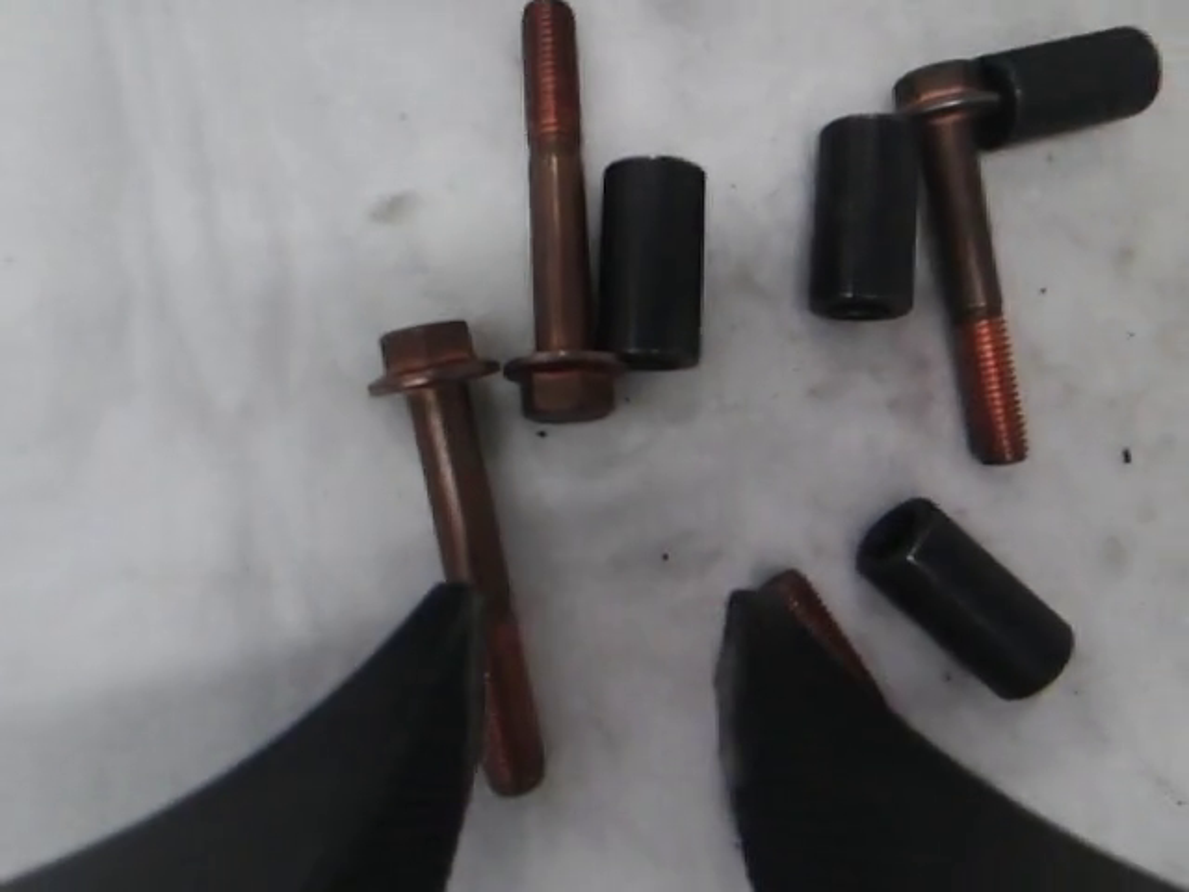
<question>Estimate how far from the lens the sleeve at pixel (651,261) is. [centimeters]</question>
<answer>Approximately 15 centimeters.</answer>
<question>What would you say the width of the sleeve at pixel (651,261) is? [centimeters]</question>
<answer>Approximately 2 centimeters.</answer>
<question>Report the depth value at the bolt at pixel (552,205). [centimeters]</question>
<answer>Approximately 16 centimeters.</answer>
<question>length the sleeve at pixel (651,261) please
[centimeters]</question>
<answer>Approximately 4 centimeters.</answer>
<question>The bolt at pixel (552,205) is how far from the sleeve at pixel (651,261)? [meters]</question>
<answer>Approximately 0.02 meters.</answer>
